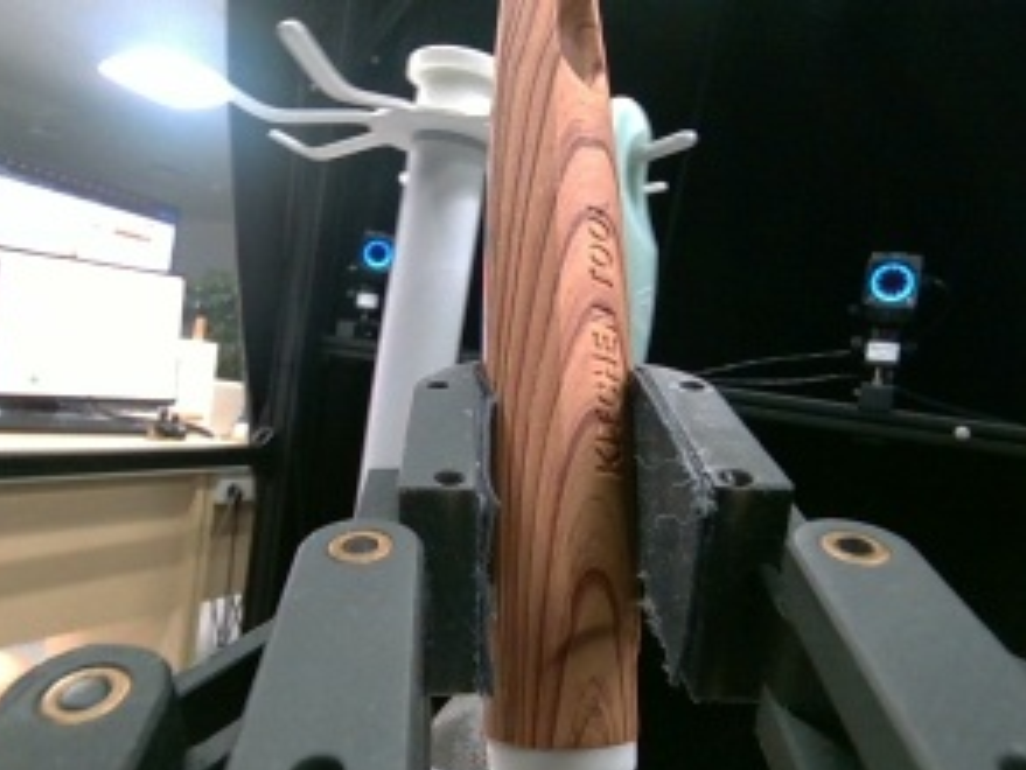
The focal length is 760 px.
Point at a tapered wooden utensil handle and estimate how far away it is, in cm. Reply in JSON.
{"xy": [562, 708], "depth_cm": 9.3}
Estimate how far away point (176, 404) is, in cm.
208.8
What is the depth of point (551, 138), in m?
0.117
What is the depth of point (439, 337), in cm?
19.1
